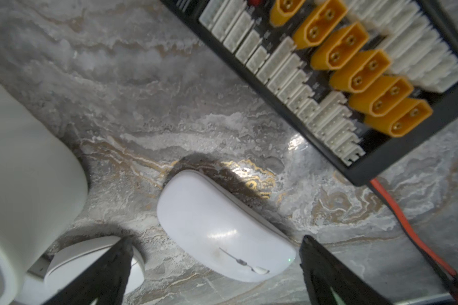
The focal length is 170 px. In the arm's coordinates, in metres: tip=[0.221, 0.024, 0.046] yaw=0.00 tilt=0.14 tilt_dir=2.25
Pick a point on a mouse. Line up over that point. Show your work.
Mouse: pixel (213, 226)
Going straight down, the gripper lands at: (222, 221)
Gap right in the image ≈ -0.006 m
Gap up in the image ≈ -0.004 m
Image right, in the arm's axes = (cos(yaw), sin(yaw)) = (cos(0.00), sin(0.00)) = (1.000, 0.000)
Image up, in the arm's axes = (-sin(yaw), cos(yaw)) = (0.000, 1.000)
Move = gap right × image right + gap up × image up = -0.006 × (1.000, 0.000) + (-0.004) × (0.000, 1.000) = (-0.006, -0.004) m
Goal = tip + move = (0.221, 0.024) + (-0.006, -0.004) = (0.215, 0.020) m
Distance to move = √((-0.006)² + (-0.004)²) = 0.007 m
Lined up already (within 0.02 m)? 0.007 < 0.02, so yes
